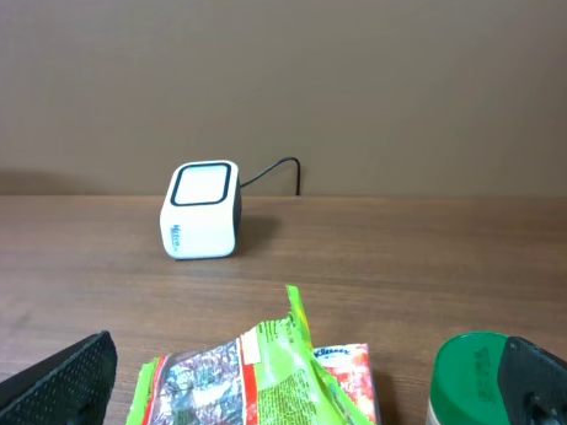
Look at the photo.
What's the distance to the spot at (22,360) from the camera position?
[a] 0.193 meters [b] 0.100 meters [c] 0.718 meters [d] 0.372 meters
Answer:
[d]
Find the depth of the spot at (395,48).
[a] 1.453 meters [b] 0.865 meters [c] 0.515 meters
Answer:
[c]
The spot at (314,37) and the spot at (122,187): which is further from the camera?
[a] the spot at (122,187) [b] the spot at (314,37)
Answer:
[a]
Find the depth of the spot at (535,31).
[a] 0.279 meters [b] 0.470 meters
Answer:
[b]
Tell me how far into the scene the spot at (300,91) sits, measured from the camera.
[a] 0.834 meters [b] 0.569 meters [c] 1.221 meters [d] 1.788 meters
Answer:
[b]
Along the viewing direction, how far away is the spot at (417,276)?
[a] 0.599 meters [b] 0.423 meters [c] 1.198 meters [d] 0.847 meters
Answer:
[b]
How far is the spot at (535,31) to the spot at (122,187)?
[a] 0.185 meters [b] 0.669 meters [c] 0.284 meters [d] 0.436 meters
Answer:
[b]
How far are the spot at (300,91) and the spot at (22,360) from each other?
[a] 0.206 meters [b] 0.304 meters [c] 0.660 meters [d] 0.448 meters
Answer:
[d]
